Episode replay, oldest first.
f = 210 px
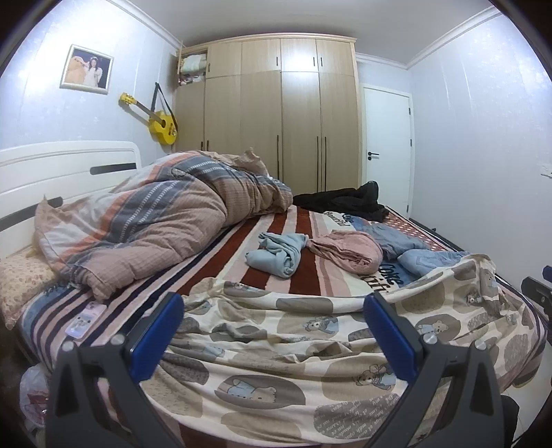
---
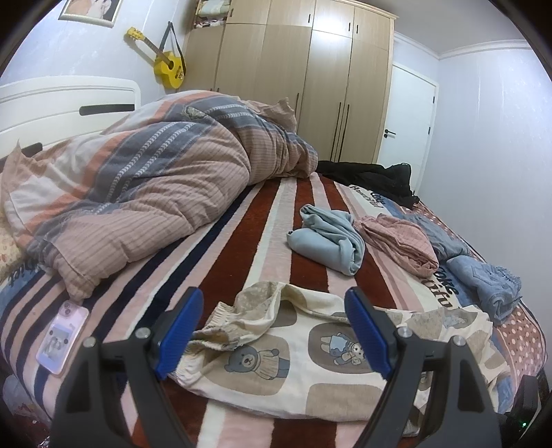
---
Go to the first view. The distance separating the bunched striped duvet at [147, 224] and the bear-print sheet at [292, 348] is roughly 0.67 meters.
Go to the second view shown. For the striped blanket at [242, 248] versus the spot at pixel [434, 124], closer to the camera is the striped blanket at [242, 248].
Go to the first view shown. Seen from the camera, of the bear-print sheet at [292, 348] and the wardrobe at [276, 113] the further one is the wardrobe.
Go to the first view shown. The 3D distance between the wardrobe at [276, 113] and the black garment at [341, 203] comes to 1.38 meters.
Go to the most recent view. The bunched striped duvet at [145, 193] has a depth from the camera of 0.47 meters.
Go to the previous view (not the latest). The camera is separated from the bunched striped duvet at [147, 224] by 0.69 meters.
